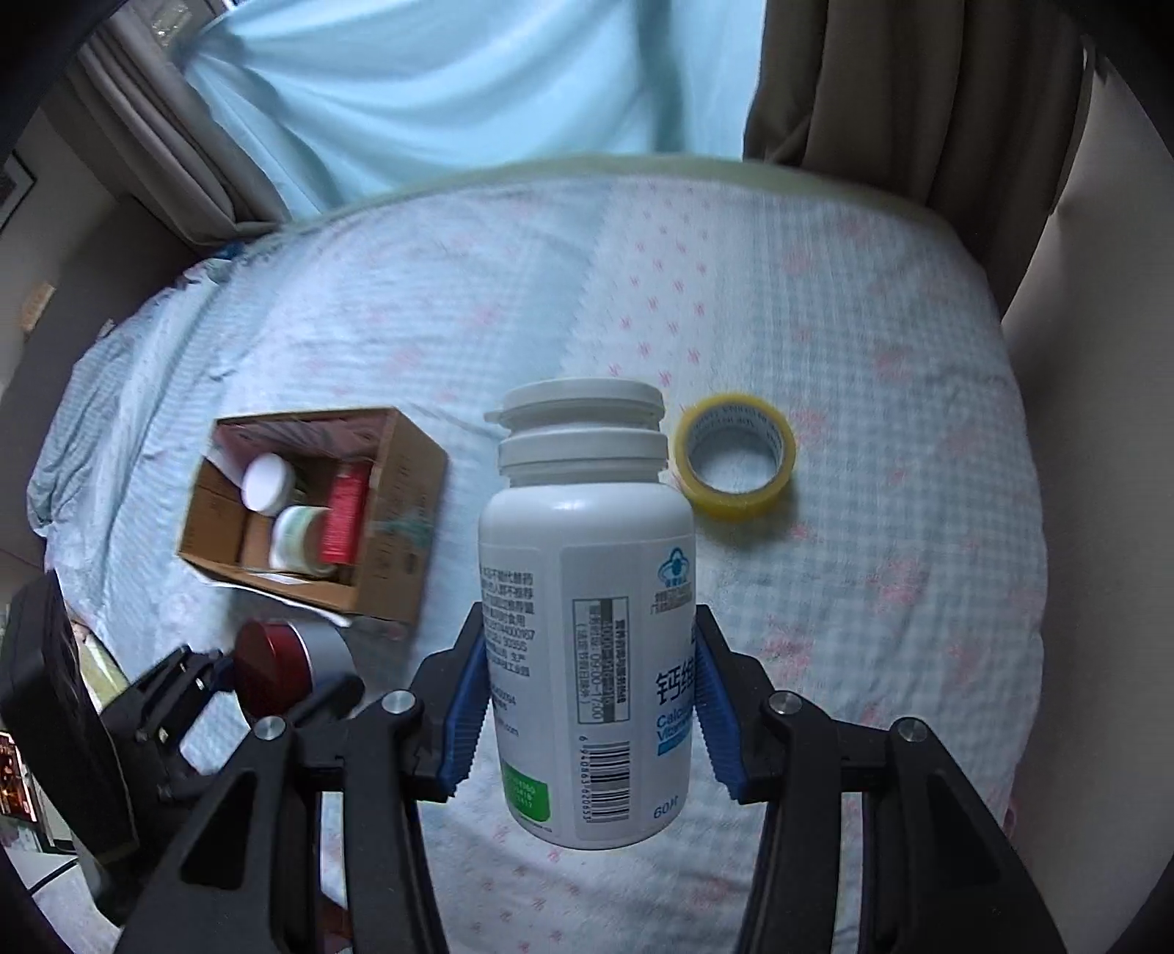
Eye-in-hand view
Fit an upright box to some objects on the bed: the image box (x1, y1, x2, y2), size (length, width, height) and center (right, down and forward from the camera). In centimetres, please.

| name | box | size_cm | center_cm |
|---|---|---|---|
| yellow tape roll | [673, 393, 797, 521] | [9.8, 9.3, 3.5] | [11.4, -1.4, 33.4] |

